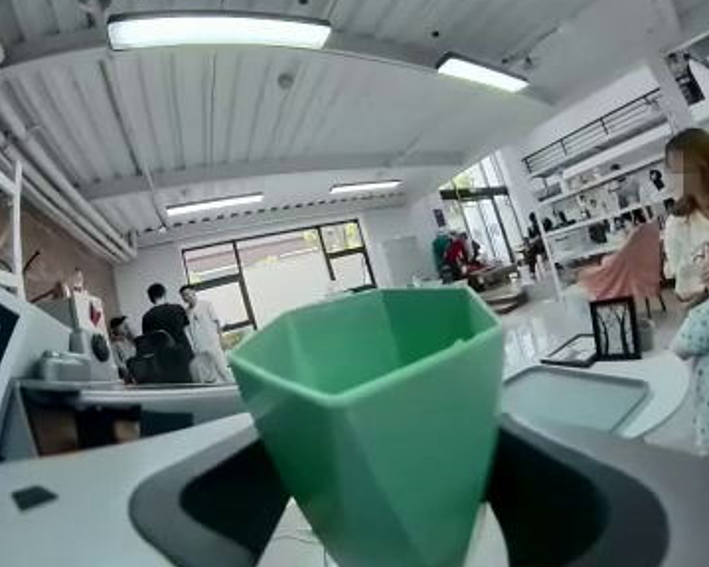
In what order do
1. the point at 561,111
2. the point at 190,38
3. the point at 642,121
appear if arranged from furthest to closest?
the point at 561,111 → the point at 642,121 → the point at 190,38

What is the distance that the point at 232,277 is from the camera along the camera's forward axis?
178.21 inches

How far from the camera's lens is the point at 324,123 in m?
2.93

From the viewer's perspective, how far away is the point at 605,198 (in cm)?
263.7

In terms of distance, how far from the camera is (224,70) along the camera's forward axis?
6.067ft

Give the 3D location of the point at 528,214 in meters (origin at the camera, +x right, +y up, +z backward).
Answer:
(2.851, 1.129, -4.333)

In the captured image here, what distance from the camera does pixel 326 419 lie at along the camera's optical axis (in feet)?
0.18

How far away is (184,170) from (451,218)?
3875 millimetres

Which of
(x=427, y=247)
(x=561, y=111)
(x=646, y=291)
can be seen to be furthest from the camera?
(x=427, y=247)

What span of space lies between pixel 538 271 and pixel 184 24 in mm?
5139

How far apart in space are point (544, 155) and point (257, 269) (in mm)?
4953

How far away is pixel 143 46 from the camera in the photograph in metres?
1.10

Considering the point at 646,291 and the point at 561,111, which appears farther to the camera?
the point at 561,111

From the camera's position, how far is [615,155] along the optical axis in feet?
8.46

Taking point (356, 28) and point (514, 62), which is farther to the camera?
point (514, 62)

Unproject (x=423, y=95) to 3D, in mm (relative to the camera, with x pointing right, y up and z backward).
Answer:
(704, 1989, -2754)

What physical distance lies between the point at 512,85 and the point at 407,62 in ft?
3.73

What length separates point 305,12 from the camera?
152.6cm

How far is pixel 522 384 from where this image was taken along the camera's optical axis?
0.64 meters

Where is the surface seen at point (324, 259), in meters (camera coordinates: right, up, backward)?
(-0.489, 0.388, -4.883)

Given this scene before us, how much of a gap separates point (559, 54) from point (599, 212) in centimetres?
184.7

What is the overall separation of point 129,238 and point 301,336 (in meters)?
5.14
